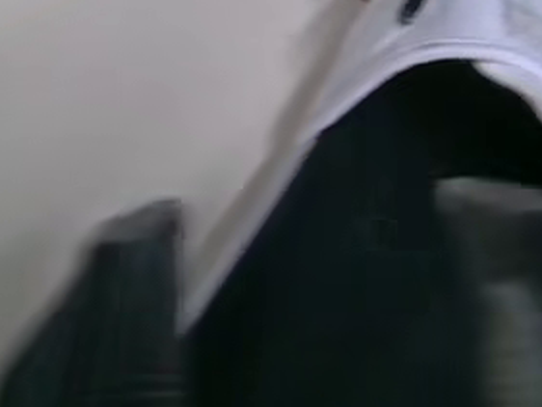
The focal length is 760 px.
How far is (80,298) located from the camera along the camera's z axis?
79 millimetres

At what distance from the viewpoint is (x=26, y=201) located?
18.7cm

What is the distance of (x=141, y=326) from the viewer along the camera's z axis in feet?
0.24

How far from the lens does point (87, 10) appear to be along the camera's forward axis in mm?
228

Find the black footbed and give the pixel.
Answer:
(398, 276)

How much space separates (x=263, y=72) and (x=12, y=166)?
0.09 metres

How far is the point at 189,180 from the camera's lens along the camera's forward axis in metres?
0.21

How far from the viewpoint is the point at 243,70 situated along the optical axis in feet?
0.79

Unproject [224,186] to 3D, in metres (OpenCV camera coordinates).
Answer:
(-0.013, -0.005, 0.210)

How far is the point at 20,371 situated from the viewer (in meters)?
0.07

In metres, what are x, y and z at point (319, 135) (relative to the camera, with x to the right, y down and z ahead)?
(0.013, -0.018, 0.205)

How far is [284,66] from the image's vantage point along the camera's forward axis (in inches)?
9.74
